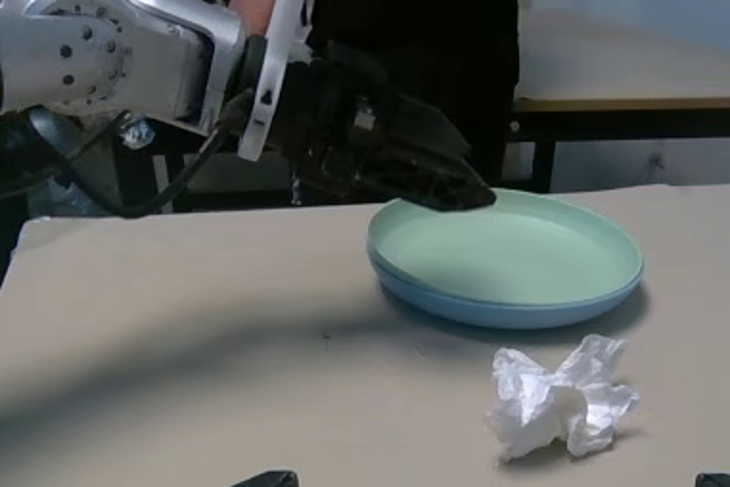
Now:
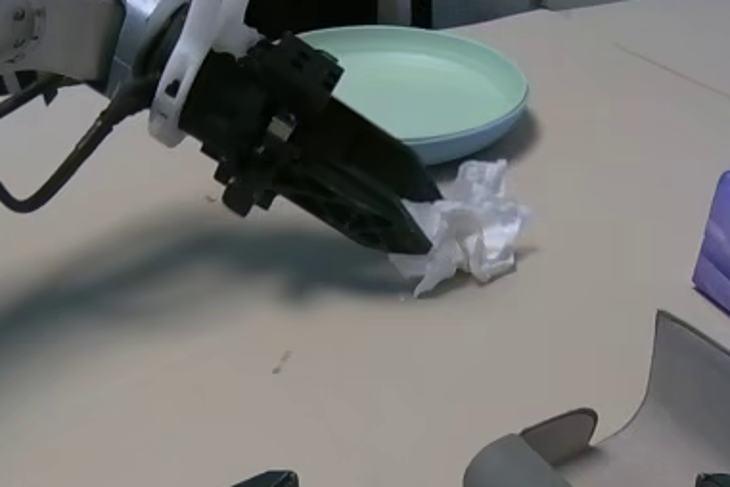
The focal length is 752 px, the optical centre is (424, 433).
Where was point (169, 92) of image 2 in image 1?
moved
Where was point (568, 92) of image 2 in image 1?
[680, 270]
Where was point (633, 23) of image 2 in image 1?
out of view
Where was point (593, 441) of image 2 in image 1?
out of view
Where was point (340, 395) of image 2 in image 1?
out of view
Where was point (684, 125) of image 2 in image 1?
out of view
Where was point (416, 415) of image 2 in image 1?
out of view
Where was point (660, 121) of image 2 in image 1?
out of view
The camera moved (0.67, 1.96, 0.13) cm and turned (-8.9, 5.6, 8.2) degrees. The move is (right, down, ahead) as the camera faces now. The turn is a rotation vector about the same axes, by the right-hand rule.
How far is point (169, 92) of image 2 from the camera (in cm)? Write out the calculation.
Match in image 1: it moved, so can't triangulate
Depth by eye ~ 28.7 cm
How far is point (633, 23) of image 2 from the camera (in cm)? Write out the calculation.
Match in image 1: out of view, so can't triangulate
Depth by eye ~ 67.9 cm
